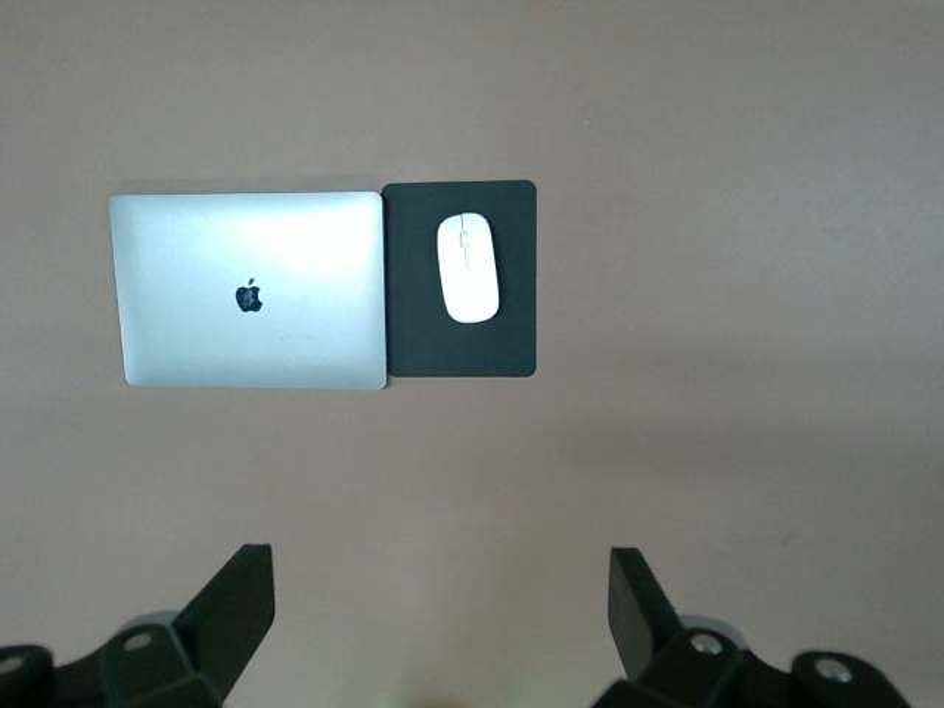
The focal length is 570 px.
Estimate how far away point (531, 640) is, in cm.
67.7
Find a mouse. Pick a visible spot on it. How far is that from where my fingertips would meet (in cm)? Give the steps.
Where the fingertips would meet: pixel (440, 576), depth ≈ 16.4 cm
Mouse: pixel (469, 267), depth ≈ 59.2 cm
Forward = object depth - fingertip depth = 59.2 - 16.4 = 42.8 cm
Right of the fingertips ≈ 0.3 cm
Down from the fingertips ≈ -15.8 cm
Distance = sqrt(forward^2 + right^2 + down^2) = sqrt(42.8^2 + 0.3^2 + (-15.8)^2) = 45.6 cm
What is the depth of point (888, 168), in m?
0.575
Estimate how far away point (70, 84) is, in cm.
60.9
